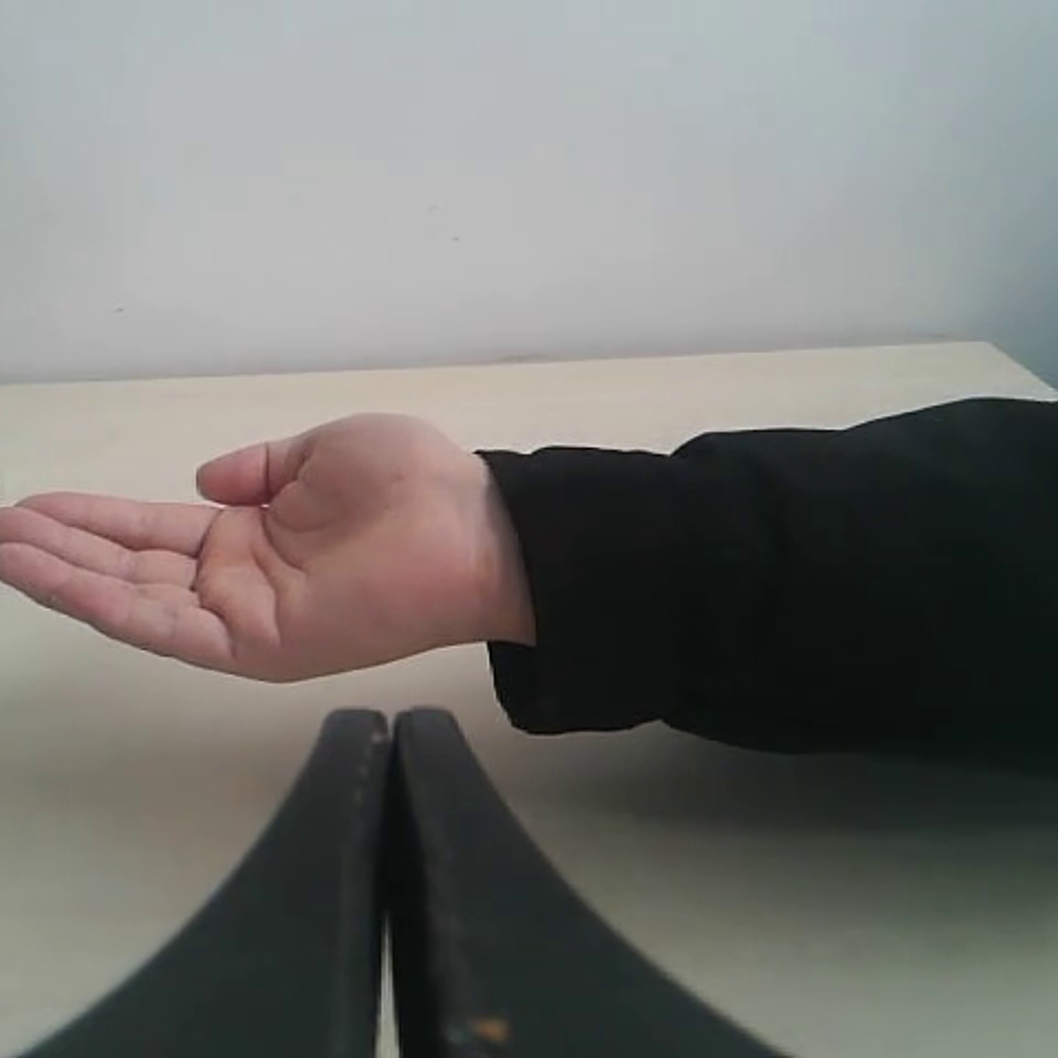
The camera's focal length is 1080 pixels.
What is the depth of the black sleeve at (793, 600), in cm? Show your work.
Actual size: about 8.7 cm
Edges: (787, 430), (800, 747)
Size in the image = sqrt((800 - 787)^2 + (747 - 430)^2) = 317 px
Distance from the camera = focal length * actual size / size in the image = 1080 * 8.7 / 317 = 29.6 cm
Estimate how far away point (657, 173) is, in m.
0.657
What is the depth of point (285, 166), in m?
0.634
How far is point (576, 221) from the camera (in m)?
0.669
